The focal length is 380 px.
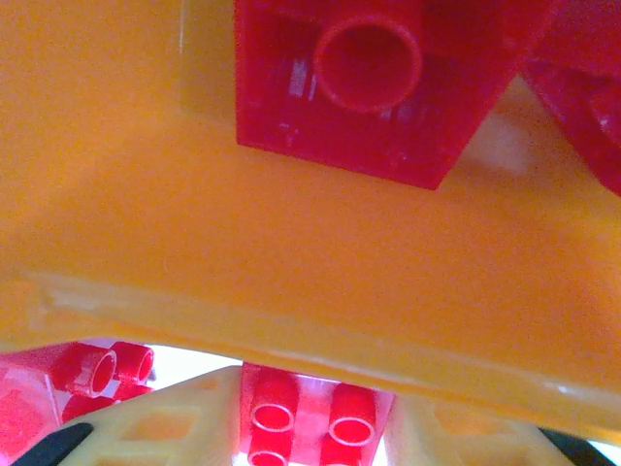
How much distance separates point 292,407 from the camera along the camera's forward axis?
3.14 inches

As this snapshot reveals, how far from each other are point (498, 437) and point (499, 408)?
17 millimetres

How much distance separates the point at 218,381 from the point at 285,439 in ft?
0.070

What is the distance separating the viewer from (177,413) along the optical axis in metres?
0.071

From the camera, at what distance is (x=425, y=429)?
0.062 metres

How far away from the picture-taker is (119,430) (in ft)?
0.203

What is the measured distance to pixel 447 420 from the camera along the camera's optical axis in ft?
0.230

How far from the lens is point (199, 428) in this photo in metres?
0.063

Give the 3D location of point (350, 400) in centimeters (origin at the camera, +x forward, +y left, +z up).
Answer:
(8.0, -0.8, -3.4)

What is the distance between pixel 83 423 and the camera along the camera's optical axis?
0.063m

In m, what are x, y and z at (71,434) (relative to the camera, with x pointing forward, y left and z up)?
(0.060, 0.038, -0.031)

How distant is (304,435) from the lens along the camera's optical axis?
8.5 cm

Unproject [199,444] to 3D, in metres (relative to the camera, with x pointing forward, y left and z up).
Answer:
(0.058, 0.017, -0.032)

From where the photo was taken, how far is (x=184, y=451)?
0.056m
